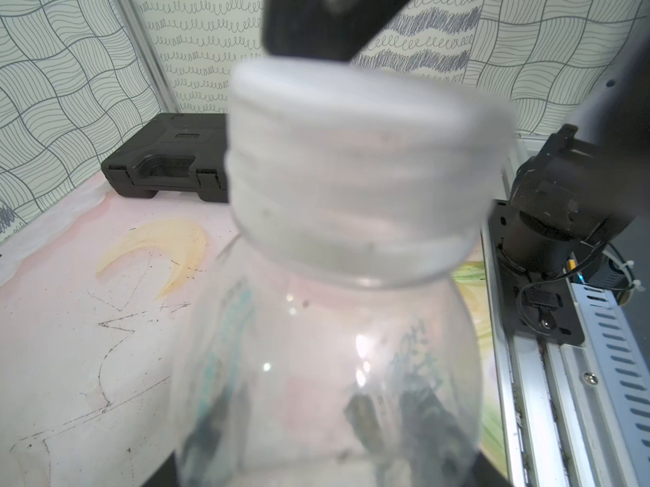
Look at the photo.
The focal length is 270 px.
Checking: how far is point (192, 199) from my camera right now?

Depth: 473 millimetres.

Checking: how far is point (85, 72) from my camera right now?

Depth: 528 millimetres.

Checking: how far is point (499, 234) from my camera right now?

Depth: 370 millimetres.

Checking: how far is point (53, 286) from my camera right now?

Depth: 372 millimetres.

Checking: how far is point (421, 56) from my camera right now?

Depth: 492 millimetres.

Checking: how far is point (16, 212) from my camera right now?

Depth: 469 millimetres.

